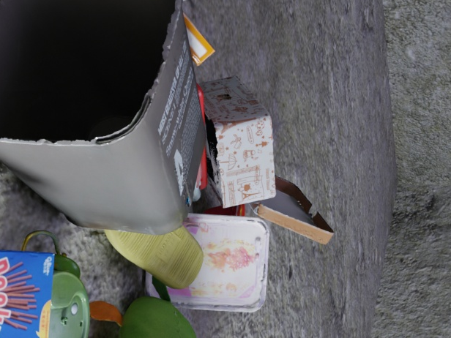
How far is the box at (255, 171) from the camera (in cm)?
97.8
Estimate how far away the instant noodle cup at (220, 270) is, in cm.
98.3
